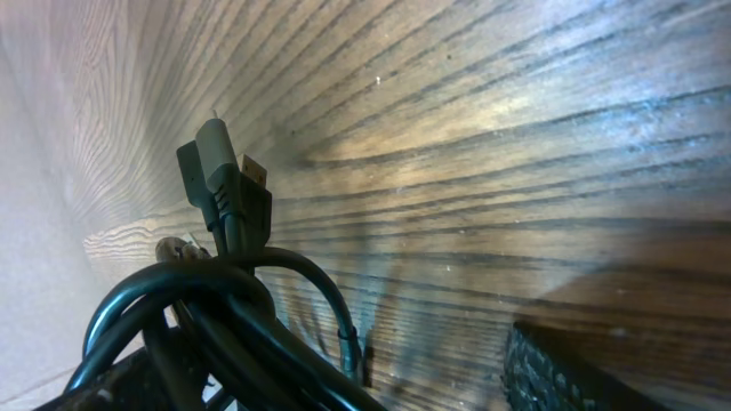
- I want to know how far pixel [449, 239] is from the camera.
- 10.1cm
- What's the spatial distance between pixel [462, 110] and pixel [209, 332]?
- 7.6cm
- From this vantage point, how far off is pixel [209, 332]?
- 7.9cm
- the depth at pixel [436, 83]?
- 9.0cm
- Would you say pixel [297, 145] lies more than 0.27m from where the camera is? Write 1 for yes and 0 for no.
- 0
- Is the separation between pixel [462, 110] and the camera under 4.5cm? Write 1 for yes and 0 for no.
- 0
